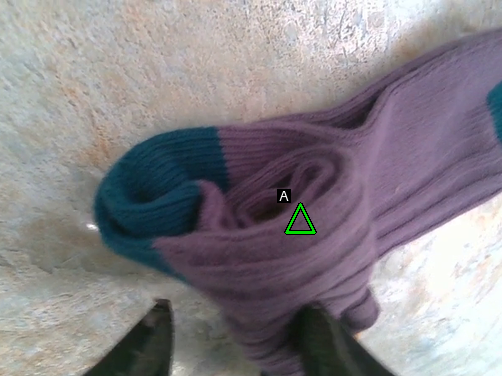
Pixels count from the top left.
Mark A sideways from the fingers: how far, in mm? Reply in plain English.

Maybe 15 millimetres to the right.

